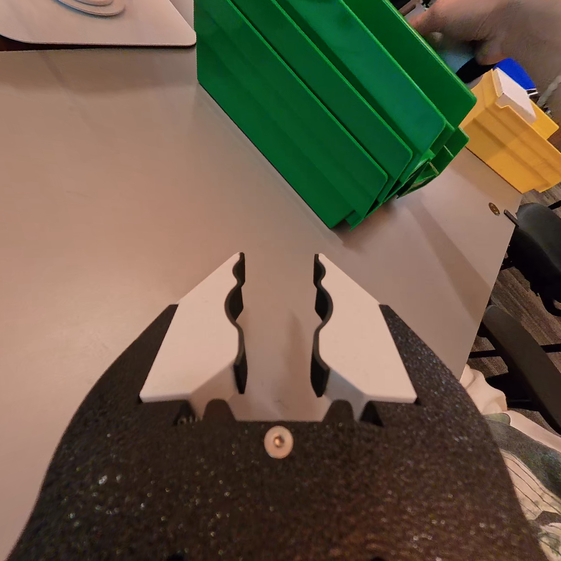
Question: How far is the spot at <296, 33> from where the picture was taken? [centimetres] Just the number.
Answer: 19.7

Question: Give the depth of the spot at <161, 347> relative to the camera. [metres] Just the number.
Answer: 0.076

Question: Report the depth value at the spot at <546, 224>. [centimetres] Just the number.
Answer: 118.2

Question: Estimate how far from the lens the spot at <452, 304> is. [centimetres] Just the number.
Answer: 34.7

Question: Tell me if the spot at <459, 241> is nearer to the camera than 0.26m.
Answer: no

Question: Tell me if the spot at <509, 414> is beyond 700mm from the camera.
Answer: no

